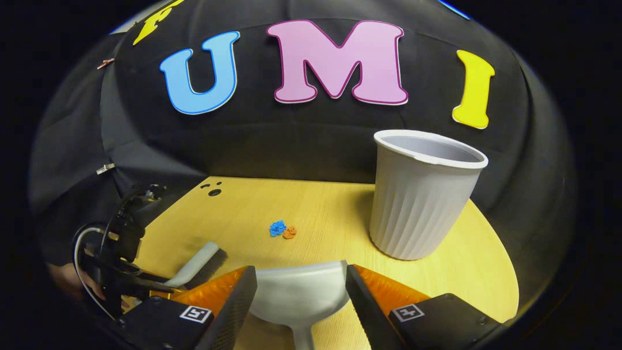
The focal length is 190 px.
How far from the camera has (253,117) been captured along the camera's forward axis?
50.3 centimetres

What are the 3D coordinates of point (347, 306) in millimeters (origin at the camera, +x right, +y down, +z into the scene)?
(67, 247, 228)

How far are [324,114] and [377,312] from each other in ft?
1.61

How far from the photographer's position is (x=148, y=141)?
54.3 centimetres

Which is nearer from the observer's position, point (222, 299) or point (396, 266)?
point (222, 299)

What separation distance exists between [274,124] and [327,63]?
248 mm

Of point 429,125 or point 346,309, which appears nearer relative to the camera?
point 346,309

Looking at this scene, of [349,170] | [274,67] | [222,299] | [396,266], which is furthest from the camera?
[349,170]

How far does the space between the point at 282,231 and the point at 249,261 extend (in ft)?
0.38

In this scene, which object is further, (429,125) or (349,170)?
(349,170)

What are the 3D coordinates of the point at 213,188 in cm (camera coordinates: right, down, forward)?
(-36.9, 5.3, 62.8)

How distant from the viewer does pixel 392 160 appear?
0.26 m

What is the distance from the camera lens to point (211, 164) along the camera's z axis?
625 millimetres

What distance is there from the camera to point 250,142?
1.830ft

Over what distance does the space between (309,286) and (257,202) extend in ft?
1.11

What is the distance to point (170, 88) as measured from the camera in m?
0.42

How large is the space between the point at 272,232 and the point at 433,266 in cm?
38.1

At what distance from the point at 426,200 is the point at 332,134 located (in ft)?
1.12

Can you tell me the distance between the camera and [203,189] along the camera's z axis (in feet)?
2.04

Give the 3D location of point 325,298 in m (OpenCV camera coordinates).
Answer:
(0.030, 0.238, 0.247)

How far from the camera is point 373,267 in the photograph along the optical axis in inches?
12.08

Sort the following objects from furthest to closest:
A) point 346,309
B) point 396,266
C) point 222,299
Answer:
point 396,266
point 346,309
point 222,299

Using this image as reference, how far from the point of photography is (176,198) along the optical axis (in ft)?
2.08
